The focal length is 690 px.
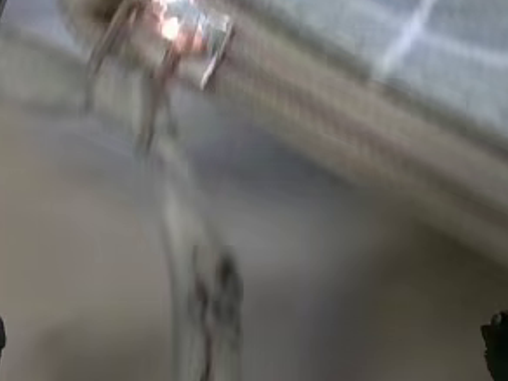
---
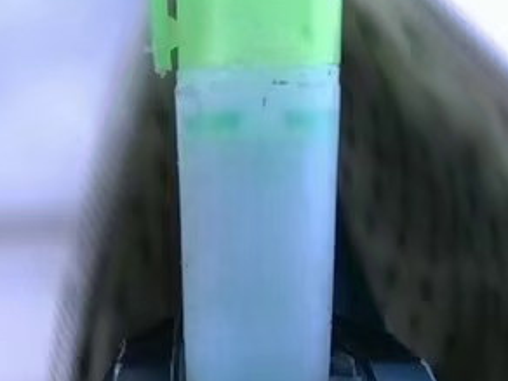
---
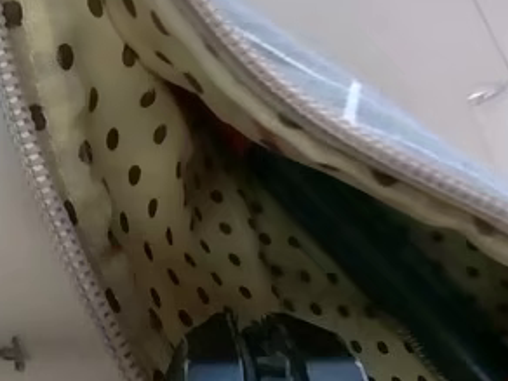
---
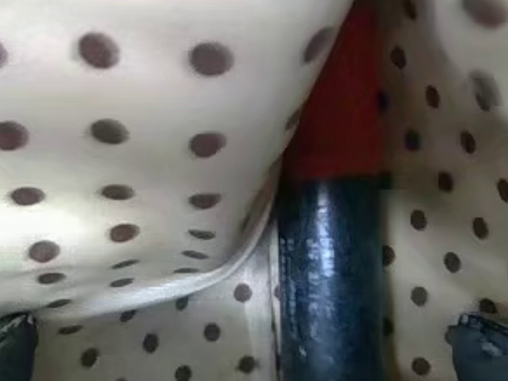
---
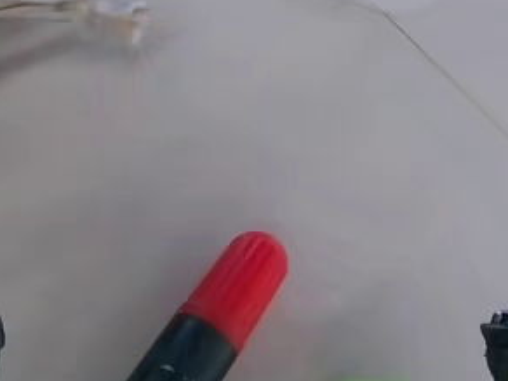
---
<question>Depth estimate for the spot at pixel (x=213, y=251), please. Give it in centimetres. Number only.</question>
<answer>17</answer>
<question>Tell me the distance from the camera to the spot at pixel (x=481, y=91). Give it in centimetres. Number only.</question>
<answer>25</answer>
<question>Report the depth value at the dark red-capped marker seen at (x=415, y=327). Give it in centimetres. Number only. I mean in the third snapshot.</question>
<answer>13</answer>
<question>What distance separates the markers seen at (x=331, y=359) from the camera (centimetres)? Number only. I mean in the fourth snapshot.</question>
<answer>11</answer>
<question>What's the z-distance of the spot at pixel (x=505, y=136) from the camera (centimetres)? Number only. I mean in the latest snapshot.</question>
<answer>24</answer>
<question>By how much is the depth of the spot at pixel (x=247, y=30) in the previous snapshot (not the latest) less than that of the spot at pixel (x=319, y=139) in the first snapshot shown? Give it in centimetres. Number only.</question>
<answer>3</answer>
